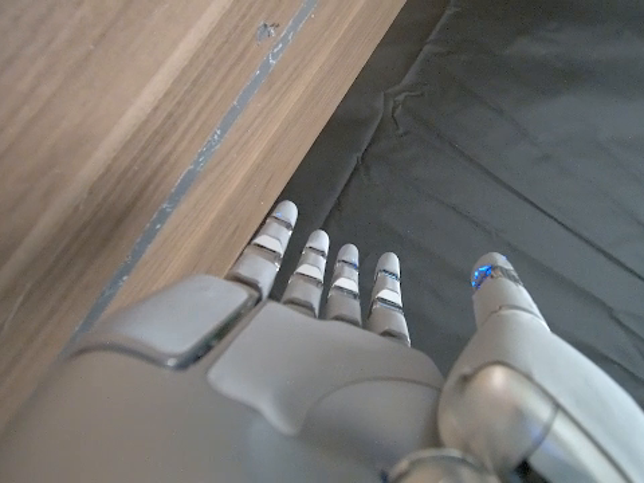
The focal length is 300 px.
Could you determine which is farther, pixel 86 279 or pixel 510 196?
pixel 510 196

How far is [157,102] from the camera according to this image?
19.1 centimetres

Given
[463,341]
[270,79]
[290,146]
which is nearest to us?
[270,79]

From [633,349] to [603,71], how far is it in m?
0.515

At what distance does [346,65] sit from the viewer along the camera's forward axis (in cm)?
45.5

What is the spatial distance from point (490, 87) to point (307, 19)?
42.0cm

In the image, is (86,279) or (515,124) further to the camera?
(515,124)

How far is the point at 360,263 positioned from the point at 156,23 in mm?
409

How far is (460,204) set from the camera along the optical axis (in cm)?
52.0

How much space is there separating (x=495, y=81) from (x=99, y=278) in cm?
64.5

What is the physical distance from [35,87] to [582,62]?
0.786 m

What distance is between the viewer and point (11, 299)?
0.183 m

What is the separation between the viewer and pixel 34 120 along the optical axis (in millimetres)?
142

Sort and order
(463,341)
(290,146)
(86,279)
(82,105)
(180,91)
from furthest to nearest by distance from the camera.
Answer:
(463,341), (290,146), (86,279), (180,91), (82,105)

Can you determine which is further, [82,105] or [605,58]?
[605,58]

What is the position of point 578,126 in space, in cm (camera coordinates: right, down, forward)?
(50.3, -20.8, 52.2)

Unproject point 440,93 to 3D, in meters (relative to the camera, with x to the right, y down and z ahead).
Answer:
(0.222, -0.253, 0.532)

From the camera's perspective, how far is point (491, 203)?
1.703 ft

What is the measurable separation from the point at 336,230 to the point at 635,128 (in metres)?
0.629

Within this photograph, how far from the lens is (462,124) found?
20.79 inches

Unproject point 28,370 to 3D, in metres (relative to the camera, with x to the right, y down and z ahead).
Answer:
(-0.192, 0.080, 0.228)

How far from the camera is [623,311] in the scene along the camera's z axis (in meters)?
0.503

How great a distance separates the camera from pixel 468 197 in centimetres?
52.1
